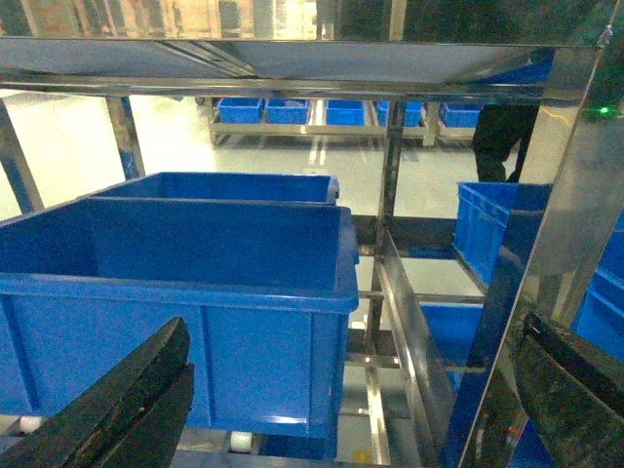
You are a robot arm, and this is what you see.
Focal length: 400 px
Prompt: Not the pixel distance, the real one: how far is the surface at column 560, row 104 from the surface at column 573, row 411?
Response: 6.5 in

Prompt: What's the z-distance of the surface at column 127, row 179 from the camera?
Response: 36.5 in

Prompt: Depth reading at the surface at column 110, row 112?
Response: 36.6 in

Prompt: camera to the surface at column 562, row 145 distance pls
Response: 7.5 in

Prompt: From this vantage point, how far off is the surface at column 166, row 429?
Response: 3.5 in

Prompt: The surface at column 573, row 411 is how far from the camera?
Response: 3.0 in

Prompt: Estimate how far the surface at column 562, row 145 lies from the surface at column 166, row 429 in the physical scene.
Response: 8.1 in

